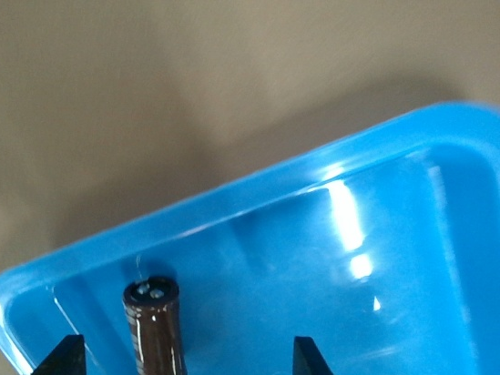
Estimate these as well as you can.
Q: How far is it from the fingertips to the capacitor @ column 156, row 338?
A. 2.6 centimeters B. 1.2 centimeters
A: A
